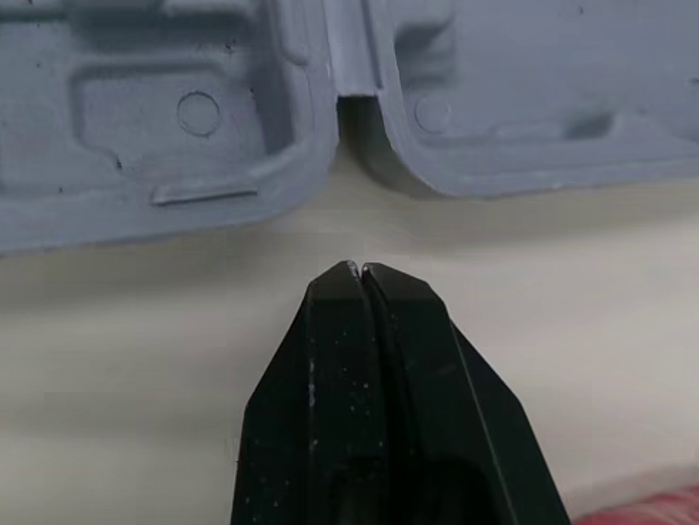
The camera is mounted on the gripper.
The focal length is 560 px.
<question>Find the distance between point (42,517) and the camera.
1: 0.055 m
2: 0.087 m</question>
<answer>2</answer>
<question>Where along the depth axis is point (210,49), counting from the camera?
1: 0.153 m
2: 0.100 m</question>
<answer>2</answer>
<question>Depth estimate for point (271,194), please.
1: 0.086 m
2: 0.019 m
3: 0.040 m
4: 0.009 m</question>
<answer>1</answer>
